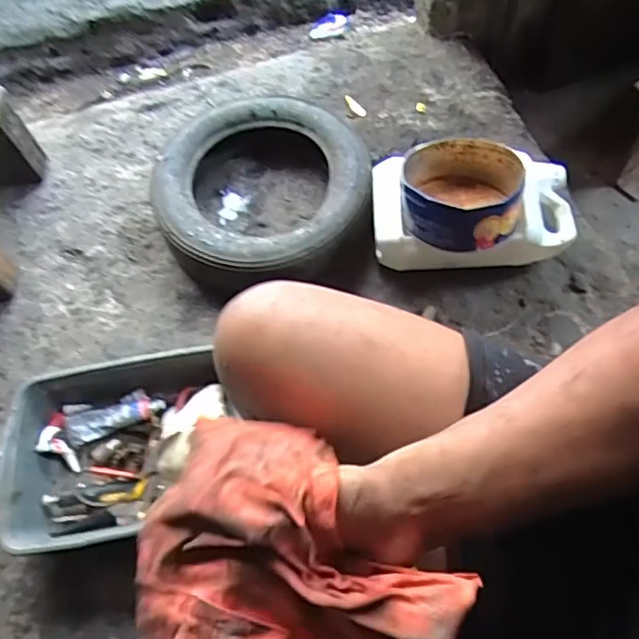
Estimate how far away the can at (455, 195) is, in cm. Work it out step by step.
Edge pixels: (400, 188), (523, 188)
True span ≈ 19.6 cm
Apparent span = 523 - 400 = 123 px
Focal length ≈ 580 px
Distance = focal length · true span / apparent span = 580 · 19.6 / 123 = 92.4 cm
